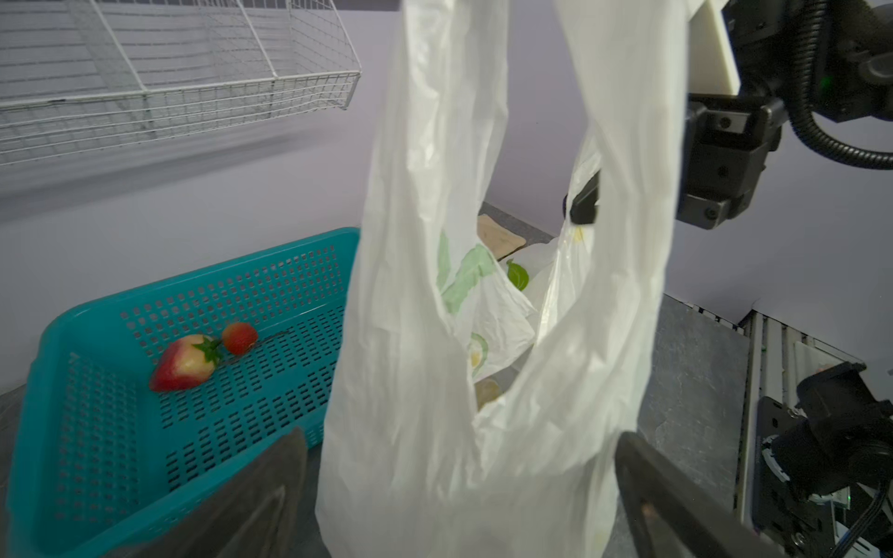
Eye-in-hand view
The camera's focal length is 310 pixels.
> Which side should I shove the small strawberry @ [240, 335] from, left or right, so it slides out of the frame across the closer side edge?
right
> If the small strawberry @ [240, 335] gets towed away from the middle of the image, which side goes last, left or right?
right
